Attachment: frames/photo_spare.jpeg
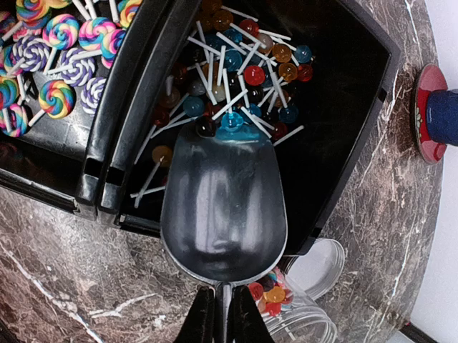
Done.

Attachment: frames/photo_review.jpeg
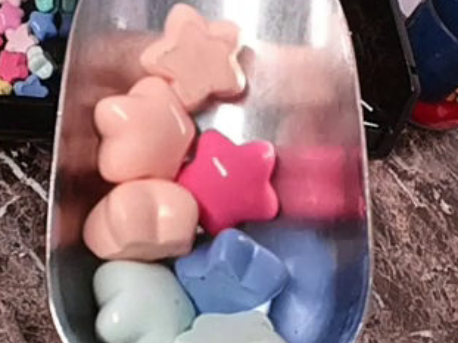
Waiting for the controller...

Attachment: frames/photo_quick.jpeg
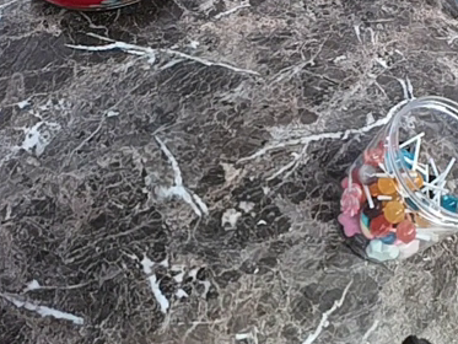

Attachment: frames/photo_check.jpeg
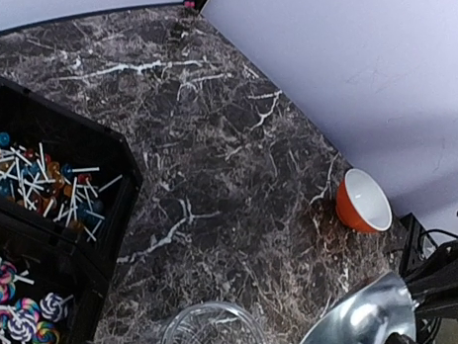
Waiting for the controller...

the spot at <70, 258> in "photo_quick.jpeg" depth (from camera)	26.6 cm
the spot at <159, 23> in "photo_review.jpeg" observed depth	10.0 cm
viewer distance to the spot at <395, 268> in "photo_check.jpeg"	55.9 cm
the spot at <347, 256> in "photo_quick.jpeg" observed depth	29.7 cm
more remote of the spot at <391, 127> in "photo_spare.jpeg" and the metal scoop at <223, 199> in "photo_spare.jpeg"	the spot at <391, 127> in "photo_spare.jpeg"
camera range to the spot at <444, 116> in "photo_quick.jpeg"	25.8 cm
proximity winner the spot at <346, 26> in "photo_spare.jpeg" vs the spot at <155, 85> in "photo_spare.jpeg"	the spot at <155, 85> in "photo_spare.jpeg"
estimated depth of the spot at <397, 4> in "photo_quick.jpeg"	43.6 cm
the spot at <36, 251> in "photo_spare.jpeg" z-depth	15.6 cm
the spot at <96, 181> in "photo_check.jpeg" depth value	33.9 cm
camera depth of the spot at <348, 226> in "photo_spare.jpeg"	26.0 cm
